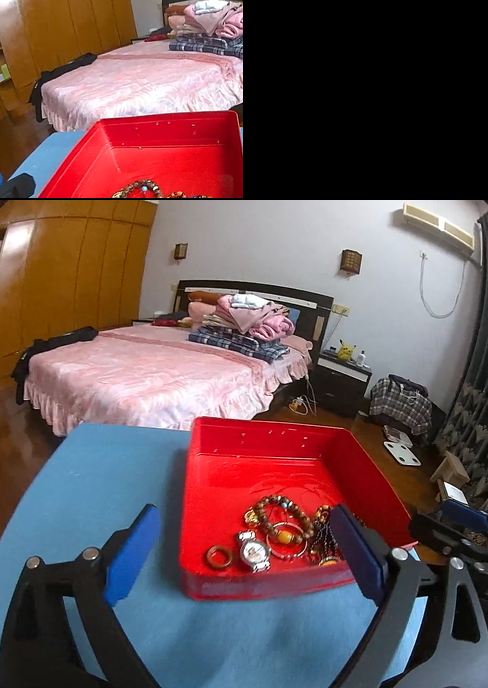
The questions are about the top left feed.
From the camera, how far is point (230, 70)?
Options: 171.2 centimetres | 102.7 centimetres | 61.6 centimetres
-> 102.7 centimetres
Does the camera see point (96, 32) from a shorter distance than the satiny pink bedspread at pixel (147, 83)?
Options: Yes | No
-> No
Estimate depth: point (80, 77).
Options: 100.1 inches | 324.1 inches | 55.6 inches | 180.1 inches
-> 55.6 inches
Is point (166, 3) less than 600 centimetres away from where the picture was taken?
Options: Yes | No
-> Yes
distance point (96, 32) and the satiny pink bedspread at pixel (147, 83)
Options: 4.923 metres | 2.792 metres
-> 2.792 metres
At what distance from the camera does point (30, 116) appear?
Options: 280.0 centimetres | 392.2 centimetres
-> 280.0 centimetres
